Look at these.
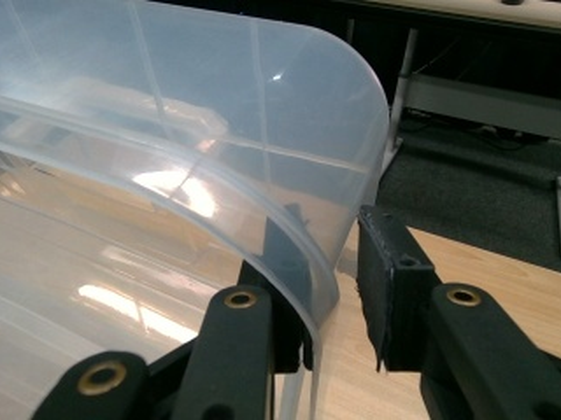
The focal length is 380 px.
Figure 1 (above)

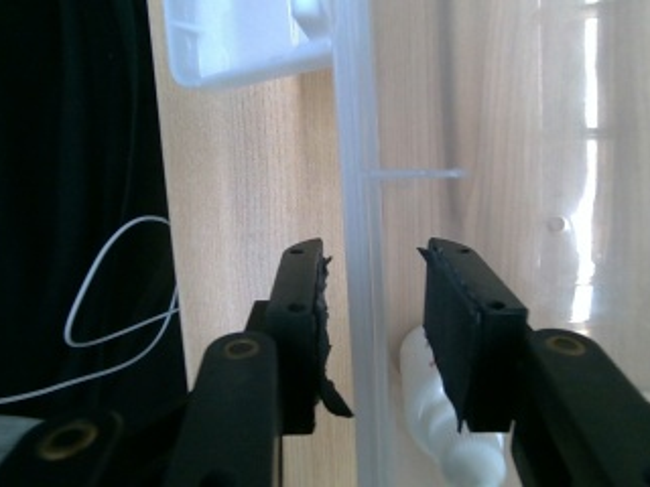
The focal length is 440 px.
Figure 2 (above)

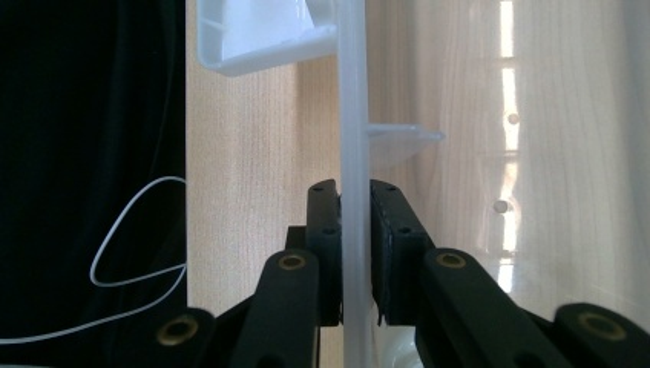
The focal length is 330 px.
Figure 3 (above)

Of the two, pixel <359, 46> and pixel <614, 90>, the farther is pixel <614, 90>.
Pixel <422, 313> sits 69 mm from the camera.
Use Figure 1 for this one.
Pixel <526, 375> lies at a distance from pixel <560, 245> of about 1584 mm.
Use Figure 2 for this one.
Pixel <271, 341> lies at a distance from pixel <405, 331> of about 125 mm.
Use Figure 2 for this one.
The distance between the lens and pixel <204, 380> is 61 mm.
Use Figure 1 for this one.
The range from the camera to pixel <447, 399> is 65 mm.
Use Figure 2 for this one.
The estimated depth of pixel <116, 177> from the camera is 216 mm.
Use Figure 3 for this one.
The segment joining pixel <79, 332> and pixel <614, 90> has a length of 317 mm.
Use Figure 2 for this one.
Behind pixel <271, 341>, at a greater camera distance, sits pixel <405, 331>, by 116 mm.
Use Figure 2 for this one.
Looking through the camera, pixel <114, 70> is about 211 mm away.
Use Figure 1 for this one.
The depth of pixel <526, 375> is 49 mm.
